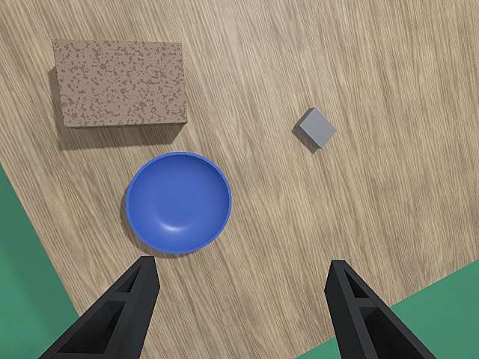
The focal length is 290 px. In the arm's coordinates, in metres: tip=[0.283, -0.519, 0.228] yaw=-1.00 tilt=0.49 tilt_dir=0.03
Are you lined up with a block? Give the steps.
Block: at (315, 128)
Where the gripper would land: (187, 182)
Gap right in the image: about 0.161 m
Gap up in the image: about 0.069 m
Image right, in the arm's axes = (cos(yaw), sin(yaw)) = (cos(-1.00), sin(-1.00)) = (0.540, -0.841)
Image up, in the arm's axes = (-sin(yaw), cos(yaw)) = (0.841, 0.540)
Move = gap right * image right + gap up * image up = 0.161 * (0.540, -0.841) + 0.069 * (0.841, 0.540) = (0.145, -0.098) m
Goal = tip + move = (0.283, -0.519) + (0.145, -0.098) = (0.428, -0.617) m
Length of the move = sqrt(0.145^2 + (-0.098)^2) = 0.175 m
Lined up (within 0.02 m)? 0.175 >= 0.02, so no
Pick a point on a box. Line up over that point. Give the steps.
Box: at (120, 83)
Where the gripper would land: (187, 182)
Gap right in the image: about -0.066 m
Gap up in the image: about 0.102 m
Image right, in the arm's axes = (cos(yaw), sin(yaw)) = (cos(-1.00), sin(-1.00)) = (0.540, -0.841)
Image up, in the arm's axes = (-sin(yaw), cos(yaw)) = (0.841, 0.540)
Move = gap right * image right + gap up * image up = -0.066 * (0.540, -0.841) + 0.102 * (0.841, 0.540) = (0.050, 0.111) m
Goal = tip + move = (0.283, -0.519) + (0.050, 0.111) = (0.333, -0.408) m
Length of the move = sqrt(0.050^2 + 0.111^2) = 0.122 m
Lined up already (within 0.02 m)? 0.122 >= 0.02, so no
